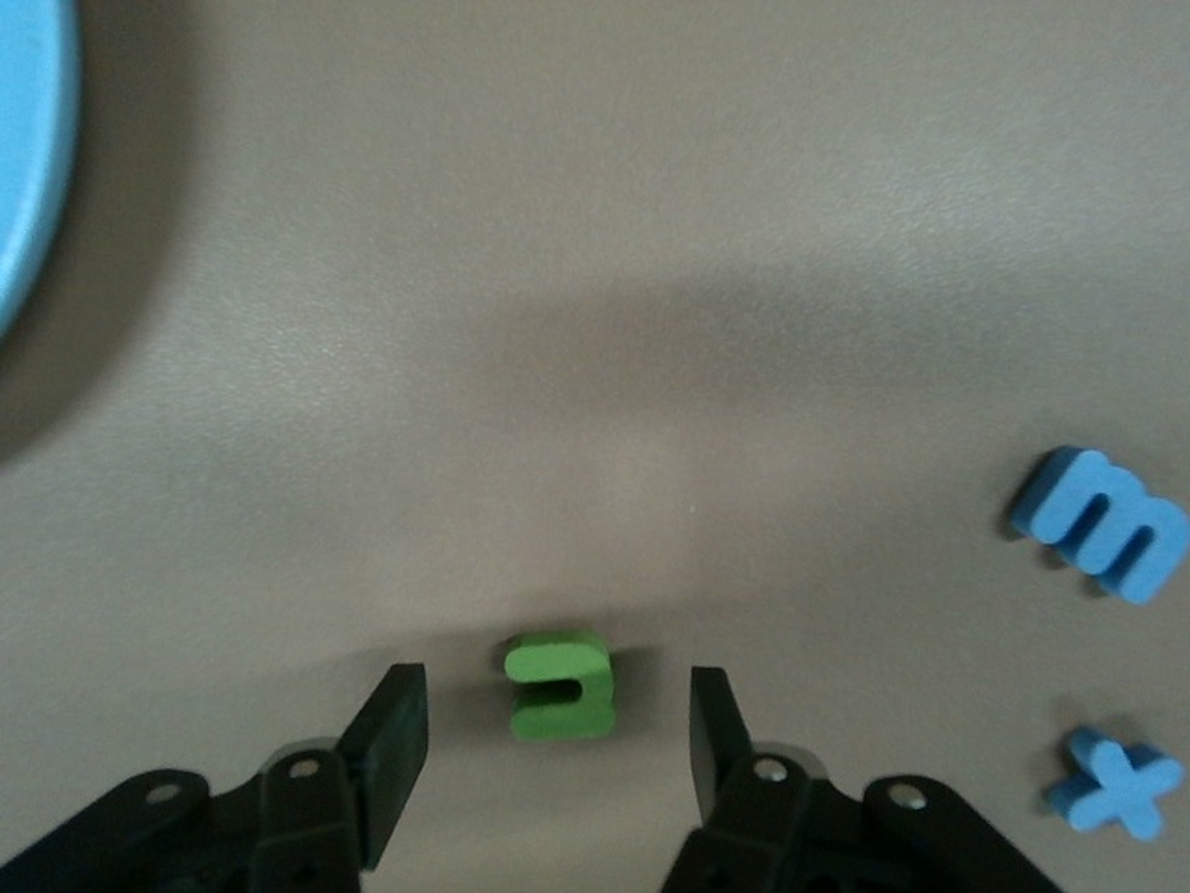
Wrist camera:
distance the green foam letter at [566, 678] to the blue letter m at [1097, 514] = 12.9 centimeters
